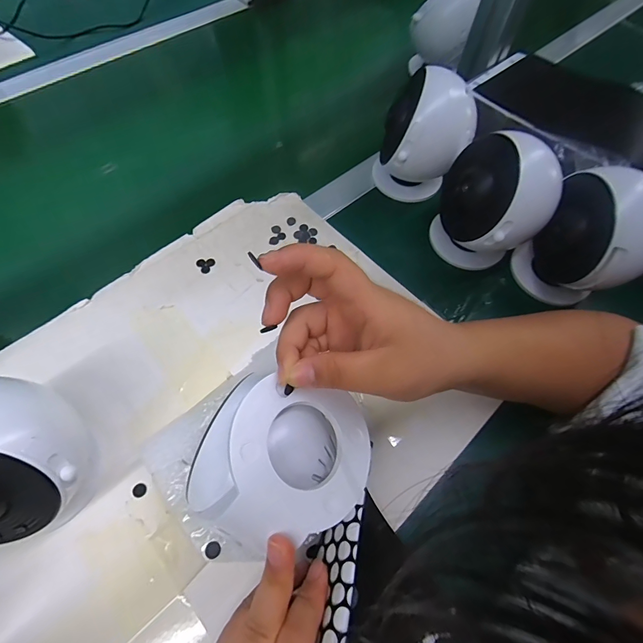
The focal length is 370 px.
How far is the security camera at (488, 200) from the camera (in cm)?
36.4
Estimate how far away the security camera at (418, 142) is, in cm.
40.4
